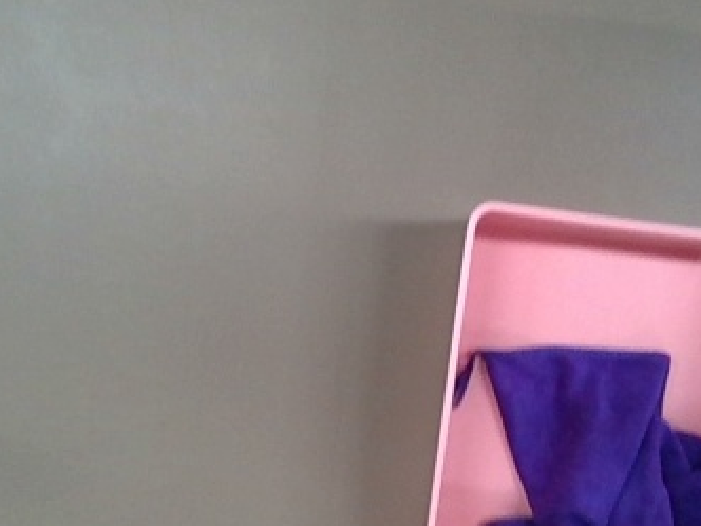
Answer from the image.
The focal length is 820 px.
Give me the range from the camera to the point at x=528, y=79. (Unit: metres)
0.570

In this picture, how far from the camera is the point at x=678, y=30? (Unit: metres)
0.564

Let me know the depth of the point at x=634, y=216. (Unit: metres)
0.573

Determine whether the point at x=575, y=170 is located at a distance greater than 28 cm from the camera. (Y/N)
Y

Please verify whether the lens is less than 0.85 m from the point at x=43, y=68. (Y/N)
Y

